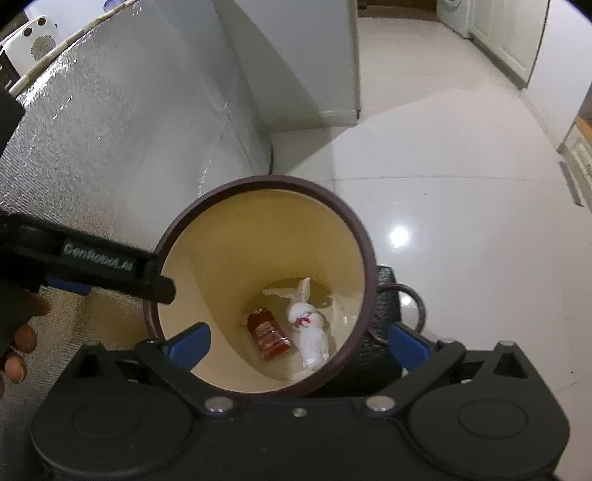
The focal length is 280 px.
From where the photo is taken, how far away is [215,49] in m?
0.55

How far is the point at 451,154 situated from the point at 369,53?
944 mm

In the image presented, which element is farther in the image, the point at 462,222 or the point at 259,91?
the point at 259,91

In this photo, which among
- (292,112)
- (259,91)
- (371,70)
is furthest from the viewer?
(371,70)

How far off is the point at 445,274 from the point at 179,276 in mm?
705

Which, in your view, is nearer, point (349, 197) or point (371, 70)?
point (349, 197)

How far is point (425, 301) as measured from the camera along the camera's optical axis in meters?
0.71

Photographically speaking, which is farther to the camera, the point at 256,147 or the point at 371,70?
the point at 371,70

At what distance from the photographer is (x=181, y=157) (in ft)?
1.49

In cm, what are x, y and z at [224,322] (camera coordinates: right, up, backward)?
(-12.6, -10.6, -42.8)

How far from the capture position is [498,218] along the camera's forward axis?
2.504 feet

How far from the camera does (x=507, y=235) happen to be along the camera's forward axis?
73.4cm

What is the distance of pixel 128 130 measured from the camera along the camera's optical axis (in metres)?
0.31

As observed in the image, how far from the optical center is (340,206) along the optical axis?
286 millimetres

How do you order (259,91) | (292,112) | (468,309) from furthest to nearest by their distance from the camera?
(292,112) > (259,91) > (468,309)

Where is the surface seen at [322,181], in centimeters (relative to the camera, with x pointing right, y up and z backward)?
(7.1, 25.9, -92.9)

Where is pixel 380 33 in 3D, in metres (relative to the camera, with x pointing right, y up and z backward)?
(0.570, 1.625, -1.451)

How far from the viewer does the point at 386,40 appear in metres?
1.37

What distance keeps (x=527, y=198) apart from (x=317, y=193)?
3.208 ft

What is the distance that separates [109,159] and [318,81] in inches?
32.87

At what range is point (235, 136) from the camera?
26.87 inches

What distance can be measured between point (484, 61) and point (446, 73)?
514mm

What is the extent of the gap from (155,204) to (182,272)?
0.14 metres
